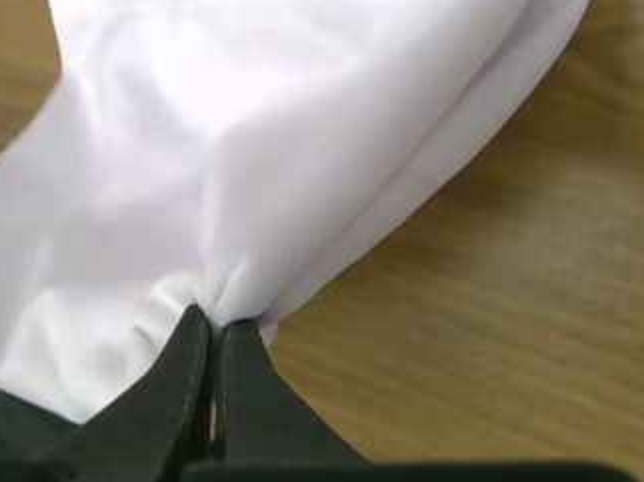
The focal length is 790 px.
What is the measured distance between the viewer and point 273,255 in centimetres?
15.0

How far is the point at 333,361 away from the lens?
0.296m

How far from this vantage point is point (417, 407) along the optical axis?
0.917ft

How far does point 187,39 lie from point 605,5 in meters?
0.128

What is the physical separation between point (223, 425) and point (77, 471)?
2.0 centimetres

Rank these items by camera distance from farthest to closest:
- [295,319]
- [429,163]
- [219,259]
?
[295,319] → [429,163] → [219,259]

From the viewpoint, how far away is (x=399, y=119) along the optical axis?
20.7 centimetres

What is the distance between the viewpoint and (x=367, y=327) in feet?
0.932

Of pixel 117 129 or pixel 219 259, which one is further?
pixel 117 129

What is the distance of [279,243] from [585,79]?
0.394ft

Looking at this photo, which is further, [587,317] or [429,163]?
[587,317]

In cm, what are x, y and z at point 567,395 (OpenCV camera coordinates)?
(7.5, 4.7, 25.0)

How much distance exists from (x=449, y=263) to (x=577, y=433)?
0.065 m

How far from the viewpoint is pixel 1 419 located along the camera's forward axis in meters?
0.425

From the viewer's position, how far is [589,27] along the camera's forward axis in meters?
0.223

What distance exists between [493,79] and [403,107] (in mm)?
29

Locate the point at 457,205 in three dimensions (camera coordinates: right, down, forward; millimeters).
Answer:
(42, -12, 255)

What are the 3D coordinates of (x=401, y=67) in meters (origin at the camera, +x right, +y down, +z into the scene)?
(0.020, -0.046, 0.208)

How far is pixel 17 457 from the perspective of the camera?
423 millimetres

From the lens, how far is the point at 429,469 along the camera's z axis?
0.035 meters

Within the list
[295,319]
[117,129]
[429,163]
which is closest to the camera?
[429,163]

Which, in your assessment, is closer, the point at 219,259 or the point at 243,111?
the point at 219,259

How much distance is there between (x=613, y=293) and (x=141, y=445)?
0.604 ft
